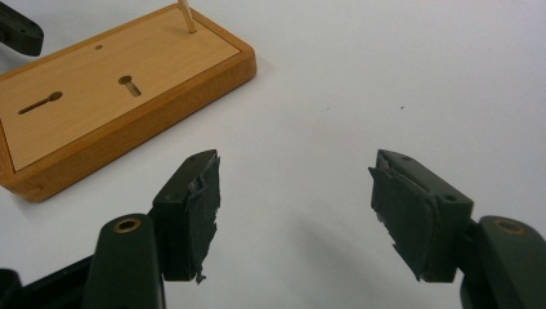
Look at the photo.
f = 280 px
Q1. Estimate the real-world distance between the thin pale peg at (187, 16) and pixel (161, 98). Use centimeters.
A1. The distance is about 8 cm.

Q2. Is it pixel (264, 236) or the thin pale peg at (187, 16) that's farther from the camera?
A2. It would be the thin pale peg at (187, 16).

Q3. Taking 8 cm as the threshold, is pixel (491, 137) beyond it from the camera? Answer yes or no.
A3. yes

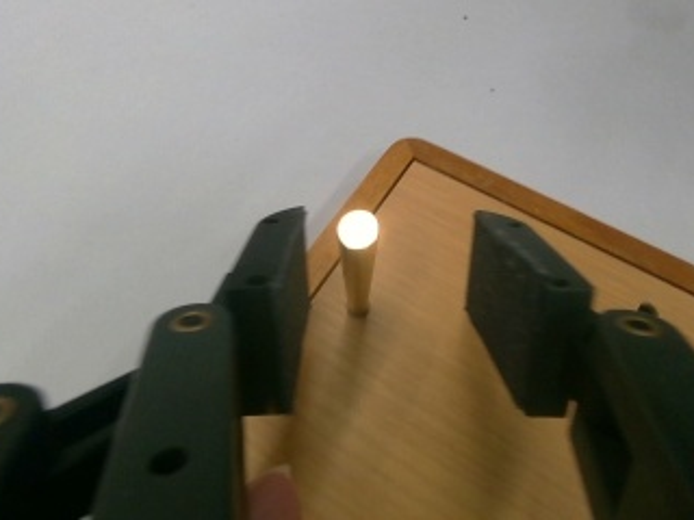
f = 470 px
Q4. Estimate the real-world distance between pixel (363, 356) and the small brass-coloured peg at (361, 261). Use centimeters.
A4. The distance is about 3 cm.

Q5. Is it pixel (317, 265) or the small brass-coloured peg at (361, 261) that's farther from the camera?
A5. It would be pixel (317, 265).

Q6. Taking 10 cm as the threshold, is pixel (584, 70) beyond it from the camera? Answer yes or no.
A6. yes

